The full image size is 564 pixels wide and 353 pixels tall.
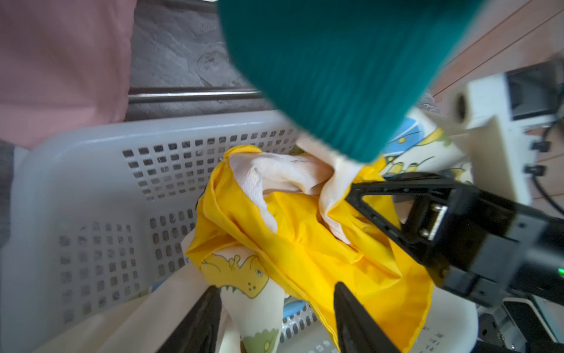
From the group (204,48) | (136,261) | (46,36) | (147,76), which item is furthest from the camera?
(204,48)

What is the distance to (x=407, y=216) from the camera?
0.166m

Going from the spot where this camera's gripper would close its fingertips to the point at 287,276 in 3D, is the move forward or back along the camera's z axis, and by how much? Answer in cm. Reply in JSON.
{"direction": "forward", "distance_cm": 2.9}

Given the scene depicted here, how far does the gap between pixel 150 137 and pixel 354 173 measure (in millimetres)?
153

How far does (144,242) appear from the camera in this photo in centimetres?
20.3

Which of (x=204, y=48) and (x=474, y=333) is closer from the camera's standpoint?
(x=474, y=333)

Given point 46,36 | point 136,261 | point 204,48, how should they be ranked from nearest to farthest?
point 46,36, point 136,261, point 204,48

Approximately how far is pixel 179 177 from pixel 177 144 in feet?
0.147

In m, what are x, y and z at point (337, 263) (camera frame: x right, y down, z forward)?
(0.044, 0.057, 0.145)

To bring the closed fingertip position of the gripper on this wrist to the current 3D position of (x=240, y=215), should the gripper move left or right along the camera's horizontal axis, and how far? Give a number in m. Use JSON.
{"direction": "left", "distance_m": 0.023}

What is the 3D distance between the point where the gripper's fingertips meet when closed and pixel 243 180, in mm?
63

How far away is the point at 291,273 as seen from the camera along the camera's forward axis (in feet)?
0.410

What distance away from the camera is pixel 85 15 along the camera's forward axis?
0.134 meters

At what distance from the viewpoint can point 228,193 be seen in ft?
0.416

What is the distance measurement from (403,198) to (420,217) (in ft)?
0.063

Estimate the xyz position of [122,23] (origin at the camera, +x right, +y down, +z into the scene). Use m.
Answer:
(-0.134, -0.128, 0.172)

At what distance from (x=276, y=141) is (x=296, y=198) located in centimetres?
9.0

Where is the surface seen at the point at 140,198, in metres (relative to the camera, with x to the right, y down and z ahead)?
(-0.137, 0.016, 0.199)

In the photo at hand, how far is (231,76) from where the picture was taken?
0.306m

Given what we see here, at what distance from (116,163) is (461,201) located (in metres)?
0.260

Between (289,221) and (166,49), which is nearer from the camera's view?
(289,221)

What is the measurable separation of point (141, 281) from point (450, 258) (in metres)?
0.258

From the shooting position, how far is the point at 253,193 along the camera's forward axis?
125 millimetres

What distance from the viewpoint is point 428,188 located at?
15.1 cm

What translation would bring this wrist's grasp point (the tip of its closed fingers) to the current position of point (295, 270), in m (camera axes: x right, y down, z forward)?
(0.012, 0.003, 0.031)

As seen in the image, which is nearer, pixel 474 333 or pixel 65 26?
pixel 65 26

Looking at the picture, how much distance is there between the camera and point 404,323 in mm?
151
